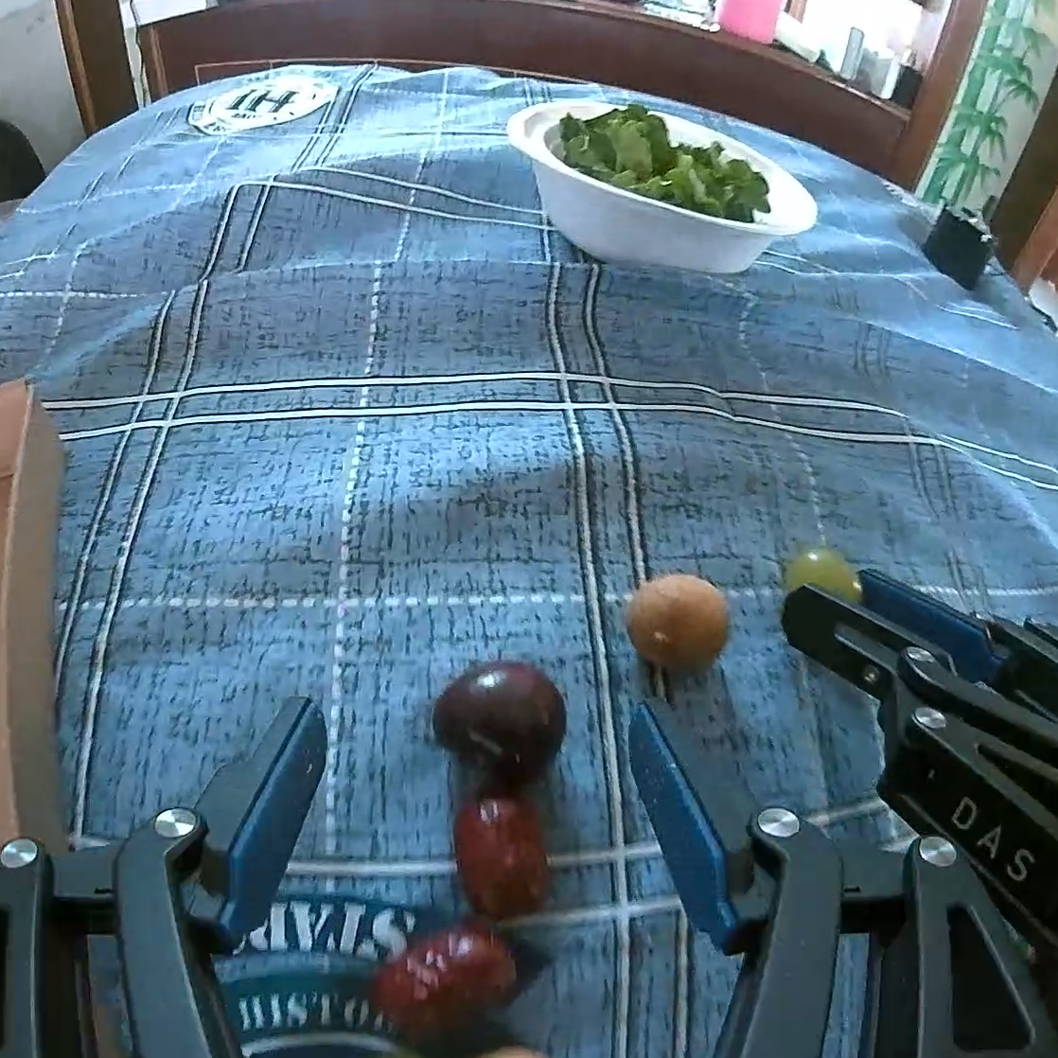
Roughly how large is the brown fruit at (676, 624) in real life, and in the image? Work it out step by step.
True span ≈ 2.4 cm
Edge pixels: (676, 574), (676, 670)
Span in the image = 670 - 574 = 96 px
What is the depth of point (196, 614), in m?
0.145
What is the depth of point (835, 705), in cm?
14.1
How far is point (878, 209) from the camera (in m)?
0.332
